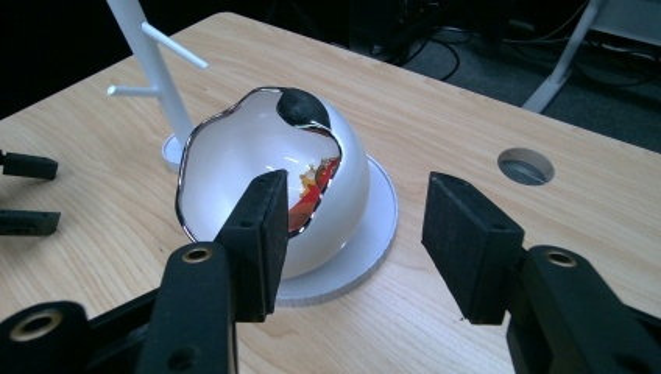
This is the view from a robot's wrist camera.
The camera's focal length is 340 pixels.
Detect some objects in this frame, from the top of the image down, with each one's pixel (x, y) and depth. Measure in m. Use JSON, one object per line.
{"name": "white round bowl", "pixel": [298, 133], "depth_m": 0.265}
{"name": "white mug tree", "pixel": [349, 234], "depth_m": 0.217}
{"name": "white round plate", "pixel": [364, 253], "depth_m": 0.256}

